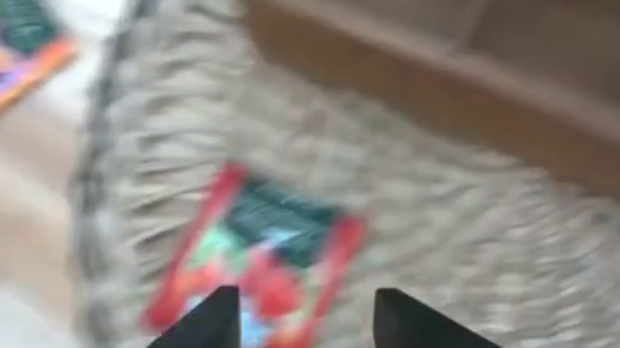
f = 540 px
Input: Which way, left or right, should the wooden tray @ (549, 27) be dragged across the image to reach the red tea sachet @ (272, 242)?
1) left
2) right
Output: 1
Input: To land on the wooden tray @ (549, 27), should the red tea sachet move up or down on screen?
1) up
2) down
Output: 1
